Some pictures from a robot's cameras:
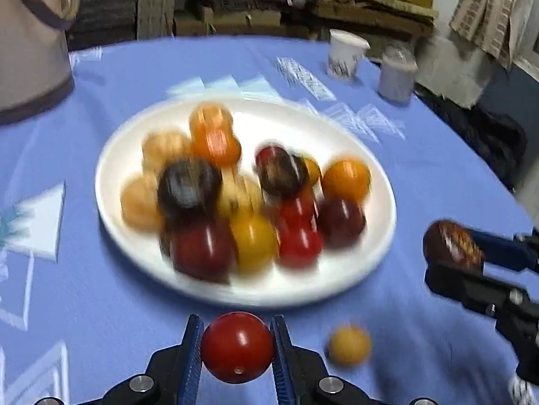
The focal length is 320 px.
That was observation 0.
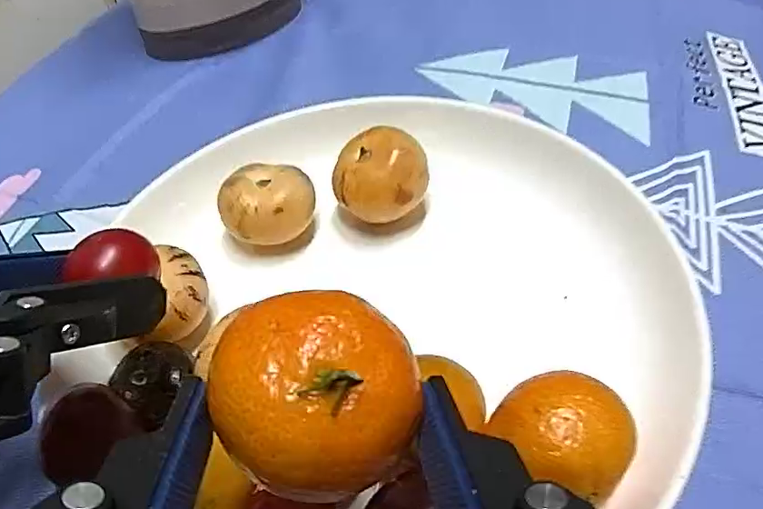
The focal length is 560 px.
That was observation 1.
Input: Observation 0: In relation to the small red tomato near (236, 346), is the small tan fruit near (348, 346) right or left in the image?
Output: right
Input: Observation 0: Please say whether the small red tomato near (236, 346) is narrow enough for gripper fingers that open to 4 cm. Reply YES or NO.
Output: YES
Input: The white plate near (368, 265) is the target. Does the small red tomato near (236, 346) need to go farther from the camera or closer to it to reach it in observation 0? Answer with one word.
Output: farther
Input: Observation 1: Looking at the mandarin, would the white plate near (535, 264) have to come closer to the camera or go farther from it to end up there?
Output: closer
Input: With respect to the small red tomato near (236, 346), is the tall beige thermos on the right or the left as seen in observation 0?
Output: left
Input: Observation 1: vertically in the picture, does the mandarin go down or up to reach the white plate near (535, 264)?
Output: up
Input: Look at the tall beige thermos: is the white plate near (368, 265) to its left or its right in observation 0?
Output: right
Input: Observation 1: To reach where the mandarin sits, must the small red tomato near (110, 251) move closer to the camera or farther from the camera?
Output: closer
